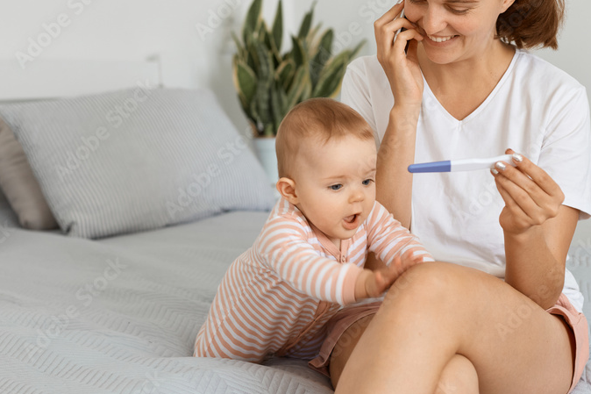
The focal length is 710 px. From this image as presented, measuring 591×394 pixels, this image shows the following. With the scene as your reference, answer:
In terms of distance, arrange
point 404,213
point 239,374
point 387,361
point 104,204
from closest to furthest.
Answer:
point 387,361
point 239,374
point 404,213
point 104,204

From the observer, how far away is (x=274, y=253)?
107 centimetres

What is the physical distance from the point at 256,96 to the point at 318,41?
43cm

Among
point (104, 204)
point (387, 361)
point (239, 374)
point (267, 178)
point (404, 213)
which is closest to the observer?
point (387, 361)

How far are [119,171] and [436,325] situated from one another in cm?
148

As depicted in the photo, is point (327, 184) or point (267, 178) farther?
point (267, 178)

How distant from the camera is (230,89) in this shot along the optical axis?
330 cm

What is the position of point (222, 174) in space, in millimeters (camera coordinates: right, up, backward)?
(-246, 77, -2406)

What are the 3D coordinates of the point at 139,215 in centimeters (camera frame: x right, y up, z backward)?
(-48, -6, -221)

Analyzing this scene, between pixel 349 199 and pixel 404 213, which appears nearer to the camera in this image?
pixel 349 199

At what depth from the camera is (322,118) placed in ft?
3.70

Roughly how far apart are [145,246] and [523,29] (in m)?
1.19

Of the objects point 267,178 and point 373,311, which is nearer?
point 373,311

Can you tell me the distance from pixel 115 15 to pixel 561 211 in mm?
2072

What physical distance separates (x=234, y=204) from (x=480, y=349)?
1486mm

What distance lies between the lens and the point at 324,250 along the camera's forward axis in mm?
1171

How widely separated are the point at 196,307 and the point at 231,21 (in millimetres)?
1982

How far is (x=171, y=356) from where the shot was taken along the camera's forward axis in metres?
1.28

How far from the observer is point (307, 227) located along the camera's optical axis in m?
1.14

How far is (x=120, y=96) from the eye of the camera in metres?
2.38

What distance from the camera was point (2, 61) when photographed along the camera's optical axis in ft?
8.07

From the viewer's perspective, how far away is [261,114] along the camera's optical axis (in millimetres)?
2976

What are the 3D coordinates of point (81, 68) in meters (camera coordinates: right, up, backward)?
(-0.79, 0.48, -2.64)
